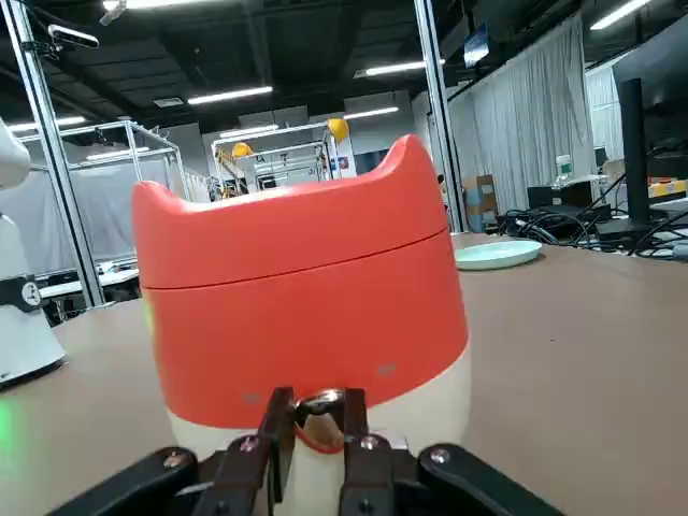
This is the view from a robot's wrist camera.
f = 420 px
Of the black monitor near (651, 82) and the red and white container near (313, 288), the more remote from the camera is the black monitor.
